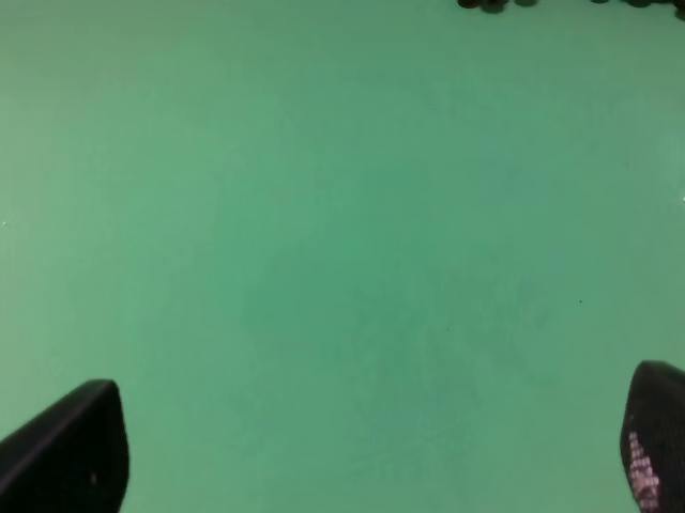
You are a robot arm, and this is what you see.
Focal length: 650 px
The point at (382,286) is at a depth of 0.397 m.
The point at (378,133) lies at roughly 0.465 m from the camera.
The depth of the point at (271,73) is 0.503 m.
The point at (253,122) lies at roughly 0.475 m from the camera.
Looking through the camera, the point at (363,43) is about 0.517 m away.
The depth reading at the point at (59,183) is 0.452 m.
